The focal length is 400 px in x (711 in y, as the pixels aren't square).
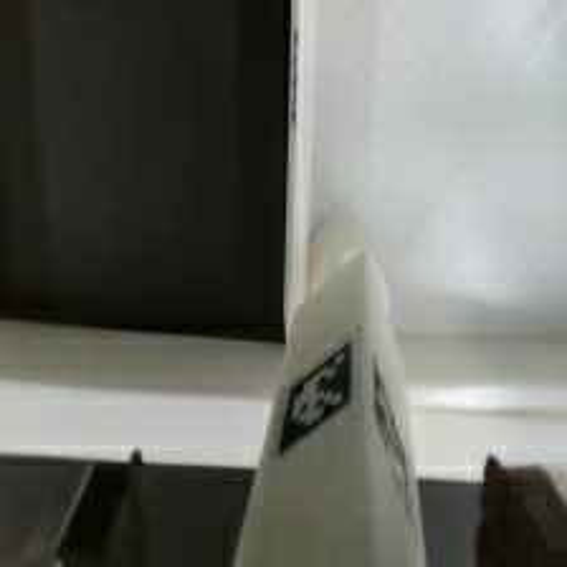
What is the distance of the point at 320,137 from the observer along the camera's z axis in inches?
6.87

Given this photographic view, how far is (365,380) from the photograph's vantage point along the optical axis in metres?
0.104

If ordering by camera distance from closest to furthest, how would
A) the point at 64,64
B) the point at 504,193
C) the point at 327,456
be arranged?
the point at 327,456 < the point at 64,64 < the point at 504,193

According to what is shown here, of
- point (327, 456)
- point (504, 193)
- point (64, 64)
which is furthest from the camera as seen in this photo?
point (504, 193)

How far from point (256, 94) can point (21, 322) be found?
0.404ft

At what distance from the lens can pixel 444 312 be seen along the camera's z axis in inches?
7.82

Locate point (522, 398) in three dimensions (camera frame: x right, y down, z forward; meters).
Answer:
(0.107, 0.031, 0.183)

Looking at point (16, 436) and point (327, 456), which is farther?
point (16, 436)

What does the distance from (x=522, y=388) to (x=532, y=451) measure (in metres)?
0.022

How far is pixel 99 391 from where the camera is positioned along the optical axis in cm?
16.7

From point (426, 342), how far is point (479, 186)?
0.157 feet

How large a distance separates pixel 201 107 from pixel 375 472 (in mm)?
119

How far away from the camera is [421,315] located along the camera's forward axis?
19.8cm

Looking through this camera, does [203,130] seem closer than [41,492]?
Yes

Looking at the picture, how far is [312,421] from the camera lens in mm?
102

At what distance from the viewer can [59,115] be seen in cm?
16.6

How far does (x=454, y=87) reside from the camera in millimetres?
174

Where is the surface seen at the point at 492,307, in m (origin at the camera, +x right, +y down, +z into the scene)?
(0.102, 0.008, 0.200)

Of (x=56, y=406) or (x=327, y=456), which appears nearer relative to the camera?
(x=327, y=456)

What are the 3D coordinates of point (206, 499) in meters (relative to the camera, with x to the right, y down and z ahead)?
(-0.042, 0.064, 0.206)

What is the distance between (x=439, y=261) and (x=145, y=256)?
138 millimetres

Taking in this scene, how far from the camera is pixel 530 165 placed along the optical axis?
185mm

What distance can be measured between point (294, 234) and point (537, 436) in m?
0.129
